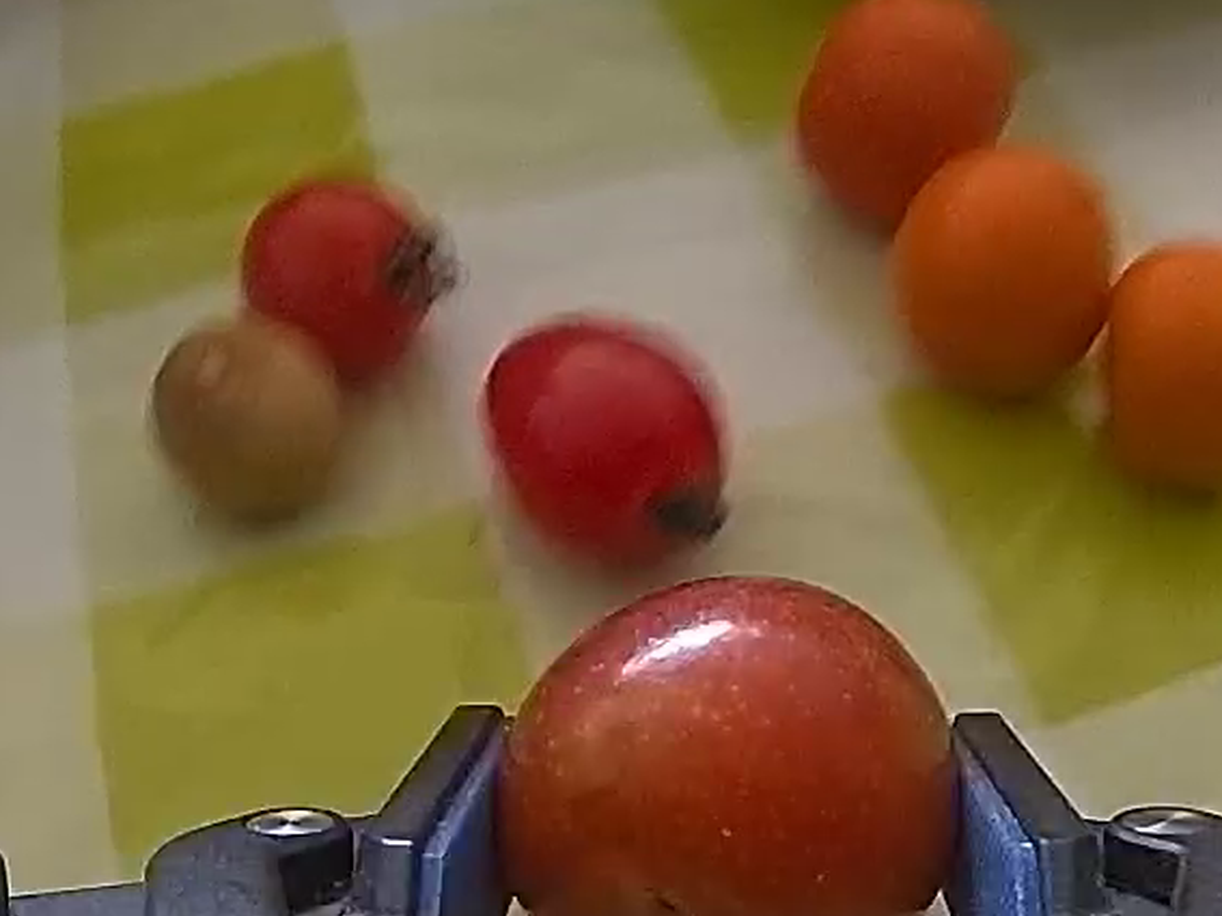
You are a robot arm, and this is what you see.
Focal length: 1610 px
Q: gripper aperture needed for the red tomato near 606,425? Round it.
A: around 3 centimeters
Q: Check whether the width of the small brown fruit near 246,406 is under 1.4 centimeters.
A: nope
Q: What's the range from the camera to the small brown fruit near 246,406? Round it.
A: around 20 centimeters
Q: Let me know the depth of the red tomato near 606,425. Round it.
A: around 19 centimeters
